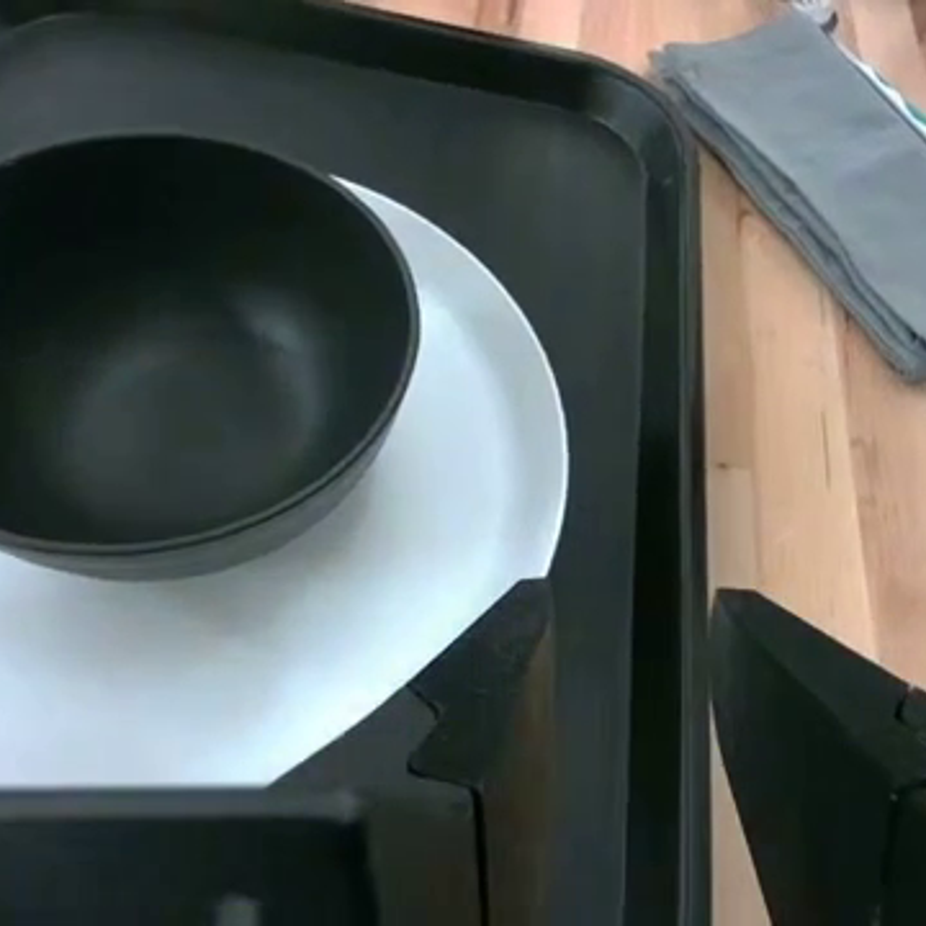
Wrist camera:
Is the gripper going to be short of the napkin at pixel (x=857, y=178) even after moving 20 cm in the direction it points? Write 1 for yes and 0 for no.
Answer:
1
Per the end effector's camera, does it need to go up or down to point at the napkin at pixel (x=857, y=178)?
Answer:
up
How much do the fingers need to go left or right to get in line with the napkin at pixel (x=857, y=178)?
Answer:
15 cm right
